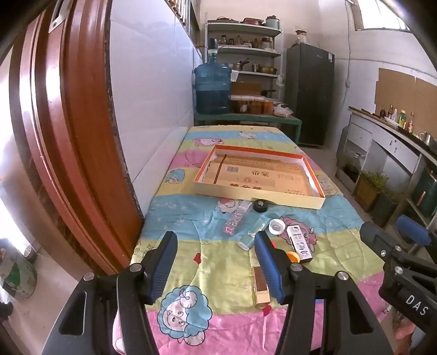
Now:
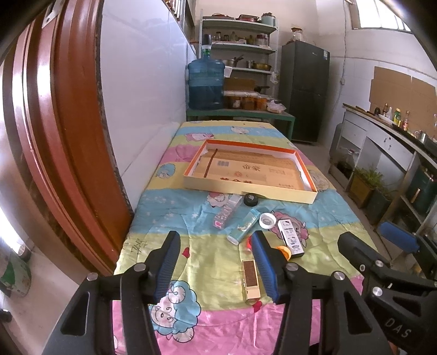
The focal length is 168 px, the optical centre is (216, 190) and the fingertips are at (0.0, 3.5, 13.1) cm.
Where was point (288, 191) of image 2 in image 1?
[296, 196]
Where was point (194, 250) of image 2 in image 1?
[206, 256]
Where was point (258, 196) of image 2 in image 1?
[268, 202]
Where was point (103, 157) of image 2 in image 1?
[114, 163]
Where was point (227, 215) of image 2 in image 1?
[238, 221]
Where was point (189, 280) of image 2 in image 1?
[201, 286]
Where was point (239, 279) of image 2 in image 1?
[249, 284]
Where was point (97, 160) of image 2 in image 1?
[108, 166]
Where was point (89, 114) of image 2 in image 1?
[100, 120]
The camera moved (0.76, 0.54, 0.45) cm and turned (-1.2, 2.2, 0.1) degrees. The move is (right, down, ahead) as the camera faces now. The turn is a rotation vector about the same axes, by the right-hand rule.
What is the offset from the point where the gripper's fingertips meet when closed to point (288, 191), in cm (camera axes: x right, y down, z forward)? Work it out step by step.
In image 1: (296, 196)
Lens distortion: small
Corrected for the turn = (296, 196) rotated by (1.2, -2.2, -0.1) degrees = (288, 192)
Shift in y = 192 - 191 = 1 px, too small to triangulate
Depth ~ 33.0 cm
Right of the camera ~ 15.2 cm
Down from the camera ~ 0.0 cm
Offset = (right, down, depth) - fingertips = (15.2, 0.0, 33.0) - (0.0, 3.5, 13.1) = (15.2, -3.5, 19.9) cm
Is that point where the fingertips would close? no
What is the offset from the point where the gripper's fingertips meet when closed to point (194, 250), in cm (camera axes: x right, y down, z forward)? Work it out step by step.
In image 1: (206, 256)
Lens distortion: small
Corrected for the turn = (206, 256) rotated by (1.2, -2.2, -0.1) degrees = (200, 252)
Shift in x = 200 - 194 = 6 px, too small to triangulate
Depth ~ 24.7 cm
Right of the camera ~ -3.3 cm
Down from the camera ~ 9.2 cm
Offset = (right, down, depth) - fingertips = (-3.3, 9.2, 24.7) - (0.0, 3.5, 13.1) = (-3.3, 5.7, 11.6) cm
Is that point where the fingertips would close? no
